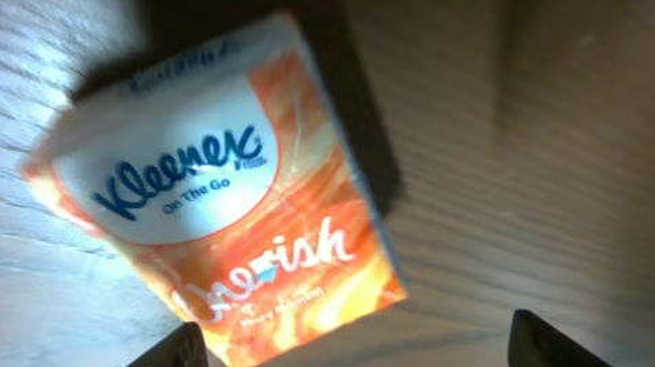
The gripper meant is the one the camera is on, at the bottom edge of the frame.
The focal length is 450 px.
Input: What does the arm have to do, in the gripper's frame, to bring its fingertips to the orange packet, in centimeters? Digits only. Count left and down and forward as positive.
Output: (2.8, -4.1, 0.5)
